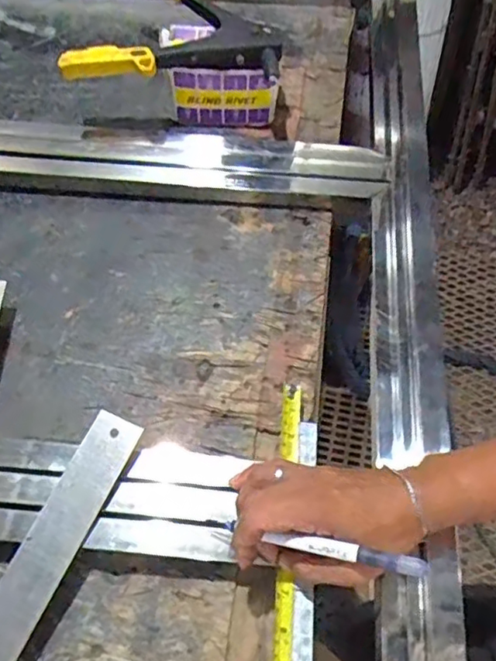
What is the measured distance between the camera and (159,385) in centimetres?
58.0

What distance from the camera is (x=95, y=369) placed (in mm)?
586

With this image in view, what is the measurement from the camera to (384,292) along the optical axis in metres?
0.595

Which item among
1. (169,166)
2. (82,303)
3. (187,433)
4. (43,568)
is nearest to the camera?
(43,568)

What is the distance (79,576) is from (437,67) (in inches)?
49.77

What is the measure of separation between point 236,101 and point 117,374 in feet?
1.183

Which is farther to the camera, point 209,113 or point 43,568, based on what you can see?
point 209,113

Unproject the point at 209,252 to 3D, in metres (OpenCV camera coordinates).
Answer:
(-0.042, -0.085, 0.656)

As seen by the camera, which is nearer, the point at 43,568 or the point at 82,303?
the point at 43,568

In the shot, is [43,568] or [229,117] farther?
[229,117]

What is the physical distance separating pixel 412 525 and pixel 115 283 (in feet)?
1.255

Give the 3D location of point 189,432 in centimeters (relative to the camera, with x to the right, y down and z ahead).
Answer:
(-5.4, 9.4, 55.4)

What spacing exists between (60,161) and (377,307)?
39.5 cm

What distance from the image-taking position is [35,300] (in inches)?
24.52

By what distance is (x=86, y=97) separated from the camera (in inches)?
30.06

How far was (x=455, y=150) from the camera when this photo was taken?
161.8 centimetres

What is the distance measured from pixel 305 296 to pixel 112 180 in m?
0.262

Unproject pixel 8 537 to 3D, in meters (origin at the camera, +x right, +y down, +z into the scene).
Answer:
(-0.190, 0.164, 0.477)

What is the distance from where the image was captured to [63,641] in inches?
18.53

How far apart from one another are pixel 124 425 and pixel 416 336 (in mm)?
275

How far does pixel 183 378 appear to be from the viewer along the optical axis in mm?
584

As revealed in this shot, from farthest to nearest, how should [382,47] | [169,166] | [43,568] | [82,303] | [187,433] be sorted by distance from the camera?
[382,47], [169,166], [82,303], [187,433], [43,568]

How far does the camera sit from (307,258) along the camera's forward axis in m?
0.652
